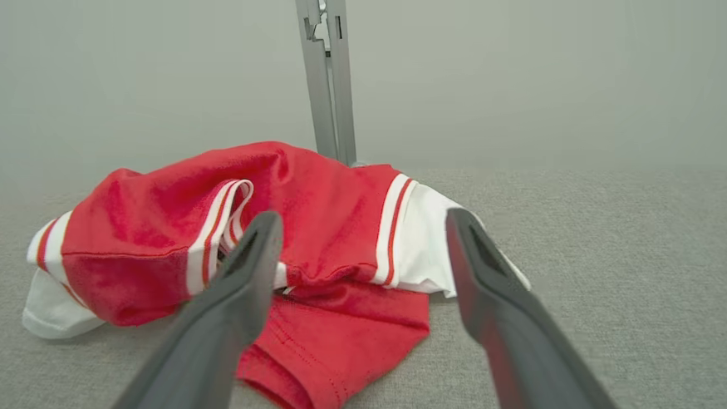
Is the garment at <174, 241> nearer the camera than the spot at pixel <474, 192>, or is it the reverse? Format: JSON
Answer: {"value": "garment at <174, 241>"}
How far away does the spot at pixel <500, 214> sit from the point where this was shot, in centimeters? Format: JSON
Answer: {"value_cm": 36.5}
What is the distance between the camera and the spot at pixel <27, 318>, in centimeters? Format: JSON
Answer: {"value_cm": 24.9}
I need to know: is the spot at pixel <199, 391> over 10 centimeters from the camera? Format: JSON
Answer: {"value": false}
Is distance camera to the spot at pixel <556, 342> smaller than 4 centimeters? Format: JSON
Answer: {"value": false}
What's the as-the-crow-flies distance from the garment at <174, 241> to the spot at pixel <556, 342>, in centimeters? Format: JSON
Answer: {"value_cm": 20.7}
